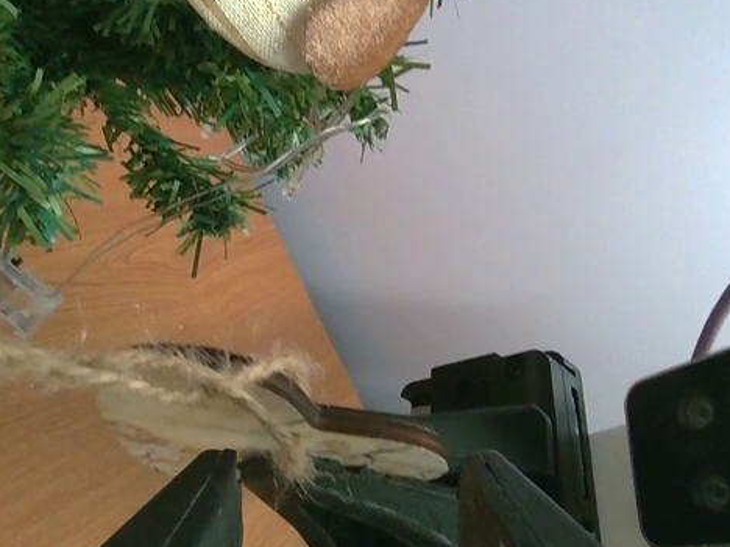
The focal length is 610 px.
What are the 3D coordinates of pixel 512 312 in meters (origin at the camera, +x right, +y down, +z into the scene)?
(0.180, 0.048, 0.753)

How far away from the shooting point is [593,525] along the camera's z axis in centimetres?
17.0

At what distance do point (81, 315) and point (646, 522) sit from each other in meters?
0.365

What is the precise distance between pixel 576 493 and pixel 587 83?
627 millimetres

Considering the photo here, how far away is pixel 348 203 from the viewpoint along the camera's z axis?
795 mm

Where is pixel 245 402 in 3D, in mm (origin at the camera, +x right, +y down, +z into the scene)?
(-20, 22, 102)

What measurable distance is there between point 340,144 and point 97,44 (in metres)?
0.570

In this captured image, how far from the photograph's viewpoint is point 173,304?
50.1 centimetres

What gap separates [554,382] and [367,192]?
0.625 m

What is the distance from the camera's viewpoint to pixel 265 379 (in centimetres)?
10.1

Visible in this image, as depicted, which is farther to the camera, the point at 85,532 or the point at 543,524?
the point at 85,532

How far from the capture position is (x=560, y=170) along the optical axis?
0.716 meters

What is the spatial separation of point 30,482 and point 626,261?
62.8 cm

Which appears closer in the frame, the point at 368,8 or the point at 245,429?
the point at 245,429

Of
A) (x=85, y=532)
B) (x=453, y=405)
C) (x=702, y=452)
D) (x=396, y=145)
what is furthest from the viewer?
(x=396, y=145)

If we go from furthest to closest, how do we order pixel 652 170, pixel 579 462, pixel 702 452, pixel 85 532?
1. pixel 652 170
2. pixel 85 532
3. pixel 579 462
4. pixel 702 452

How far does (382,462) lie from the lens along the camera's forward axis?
12.9cm

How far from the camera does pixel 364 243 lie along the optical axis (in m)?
0.796

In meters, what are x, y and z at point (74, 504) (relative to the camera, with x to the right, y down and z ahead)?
(-0.164, 0.130, 0.336)

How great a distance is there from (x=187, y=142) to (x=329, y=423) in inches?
22.74

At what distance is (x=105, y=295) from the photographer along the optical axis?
0.433m

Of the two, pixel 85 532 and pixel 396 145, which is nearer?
pixel 85 532

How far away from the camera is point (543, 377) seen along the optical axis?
0.180 m
